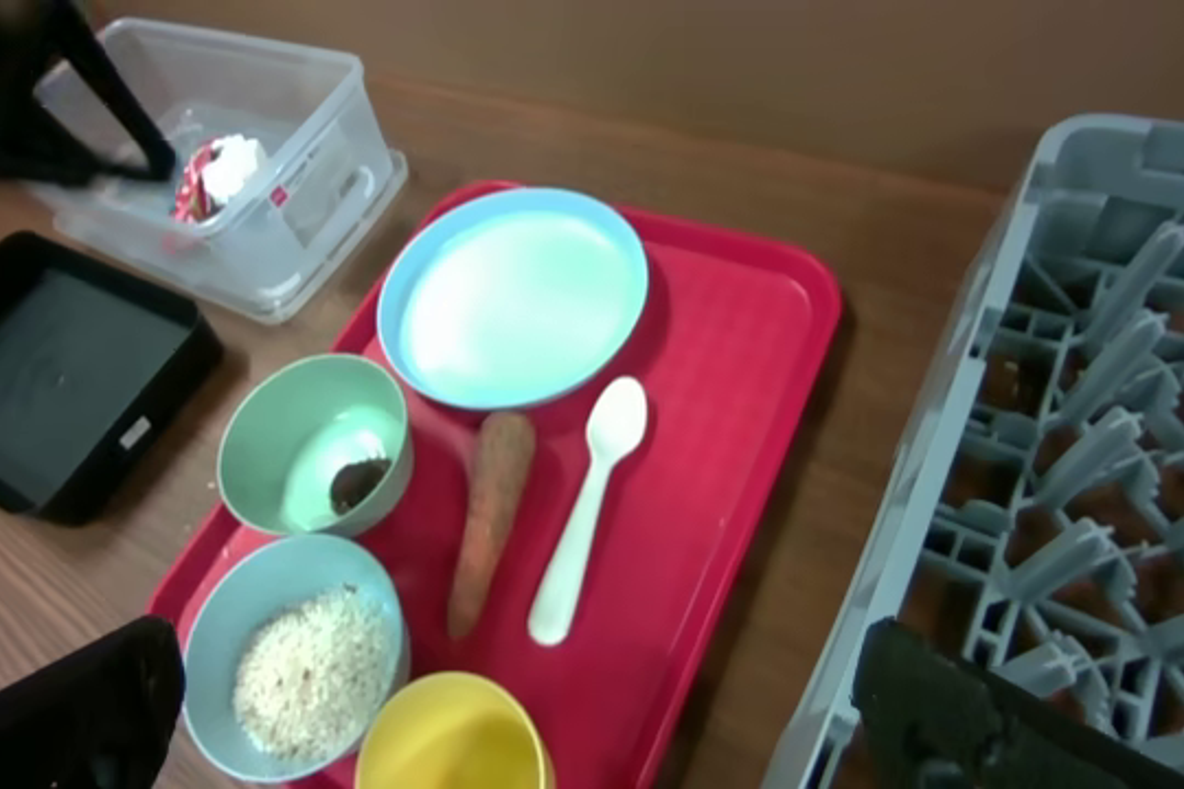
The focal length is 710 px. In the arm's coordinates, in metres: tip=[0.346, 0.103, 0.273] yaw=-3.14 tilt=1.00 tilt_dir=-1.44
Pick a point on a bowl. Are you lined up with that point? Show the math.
Bowl: at (294, 568)
Going straight down, the gripper lands at: (635, 787)
Gap right in the image ≈ -0.176 m
Gap up in the image ≈ 0.104 m
Image right, in the arm's axes = (cos(yaw), sin(yaw)) = (cos(-3.14), sin(-3.14)) = (-1.000, -0.002)
Image up, in the arm's axes = (-sin(yaw), cos(yaw)) = (0.002, -1.000)
Move = gap right × image right + gap up × image up = -0.176 × (-1.000, -0.002) + 0.104 × (0.002, -1.000) = (0.176, -0.104) m
Goal = tip + move = (0.346, 0.103) + (0.176, -0.104) = (0.522, -0.001) m
Distance to move = √(0.176² + (-0.104)²) = 0.204 m
Lined up (within 0.02 m)? 0.204 ≥ 0.02, so no
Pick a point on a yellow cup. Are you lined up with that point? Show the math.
Yellow cup: at (450, 741)
Going straight down, the gripper lands at: (635, 787)
Gap right in the image ≈ -0.076 m
Gap up in the image ≈ 0.015 m
Image right, in the arm's axes = (cos(yaw), sin(yaw)) = (cos(-3.14), sin(-3.14)) = (-1.000, -0.002)
Image up, in the arm's axes = (-sin(yaw), cos(yaw)) = (0.002, -1.000)
Move = gap right × image right + gap up × image up = -0.076 × (-1.000, -0.002) + 0.015 × (0.002, -1.000) = (0.076, -0.015) m
Goal = tip + move = (0.346, 0.103) + (0.076, -0.015) = (0.422, 0.088) m
Distance to move = √(0.076² + (-0.015)²) = 0.077 m
Lined up (within 0.02 m)? 0.077 ≥ 0.02, so no
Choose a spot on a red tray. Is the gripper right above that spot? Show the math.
Red tray: at (724, 351)
Going straight down, the gripper lands at: (635, 787)
Gap right in the image ≈ 0.071 m
Gap up in the image ≈ 0.236 m
Image right, in the arm's axes = (cos(yaw), sin(yaw)) = (cos(-3.14), sin(-3.14)) = (-1.000, -0.002)
Image up, in the arm's axes = (-sin(yaw), cos(yaw)) = (0.002, -1.000)
Move = gap right × image right + gap up × image up = 0.071 × (-1.000, -0.002) + 0.236 × (0.002, -1.000) = (-0.071, -0.236) m
Goal = tip + move = (0.346, 0.103) + (-0.071, -0.236) = (0.275, -0.133) m
Distance to move = √((-0.071)² + (-0.236)²) = 0.246 m
Lined up (within 0.02 m)? 0.246 ≥ 0.02, so no
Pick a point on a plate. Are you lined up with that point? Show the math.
Plate: at (514, 294)
Going straight down, the gripper lands at: (635, 787)
Gap right in the image ≈ -0.062 m
Gap up in the image ≈ 0.302 m
Image right, in the arm's axes = (cos(yaw), sin(yaw)) = (cos(-3.14), sin(-3.14)) = (-1.000, -0.002)
Image up, in the arm's axes = (-sin(yaw), cos(yaw)) = (0.002, -1.000)
Move = gap right × image right + gap up × image up = -0.062 × (-1.000, -0.002) + 0.302 × (0.002, -1.000) = (0.063, -0.302) m
Goal = tip + move = (0.346, 0.103) + (0.063, -0.302) = (0.409, -0.199) m
Distance to move = √(0.063² + (-0.302)²) = 0.309 m
Lined up (within 0.02 m)? 0.309 ≥ 0.02, so no
